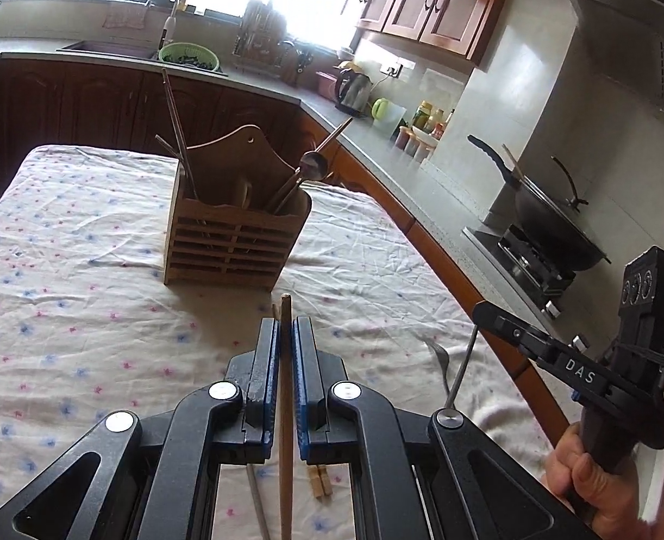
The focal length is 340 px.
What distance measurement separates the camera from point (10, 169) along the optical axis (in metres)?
0.962

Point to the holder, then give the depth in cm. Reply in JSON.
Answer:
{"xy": [238, 238], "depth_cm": 35.7}

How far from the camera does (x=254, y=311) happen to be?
1.277 ft

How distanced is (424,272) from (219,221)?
450mm

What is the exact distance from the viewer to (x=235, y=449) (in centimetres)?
6.3

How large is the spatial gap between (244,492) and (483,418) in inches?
13.16

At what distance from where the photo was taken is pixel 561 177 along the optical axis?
90.4 cm

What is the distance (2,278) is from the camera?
231 mm

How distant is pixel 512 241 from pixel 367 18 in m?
1.396

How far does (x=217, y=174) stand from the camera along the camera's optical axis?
352 millimetres

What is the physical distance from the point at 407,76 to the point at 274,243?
5.401 feet

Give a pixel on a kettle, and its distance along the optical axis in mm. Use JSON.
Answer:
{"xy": [354, 88], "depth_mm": 1504}

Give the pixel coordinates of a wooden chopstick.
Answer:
(286,428)

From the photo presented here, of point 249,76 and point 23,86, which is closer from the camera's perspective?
point 23,86

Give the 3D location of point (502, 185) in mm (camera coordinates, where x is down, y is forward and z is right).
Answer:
(-244, 921, 538)

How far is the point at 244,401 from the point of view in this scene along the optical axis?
7.3 cm

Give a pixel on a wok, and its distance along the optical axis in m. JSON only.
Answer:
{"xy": [553, 222], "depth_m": 0.660}

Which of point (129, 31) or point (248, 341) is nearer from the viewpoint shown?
point (248, 341)

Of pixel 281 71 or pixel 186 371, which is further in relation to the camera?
pixel 281 71

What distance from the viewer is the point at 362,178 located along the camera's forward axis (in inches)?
39.93

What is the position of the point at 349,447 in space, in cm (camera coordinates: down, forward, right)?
(3.9, 6.7, 0.5)
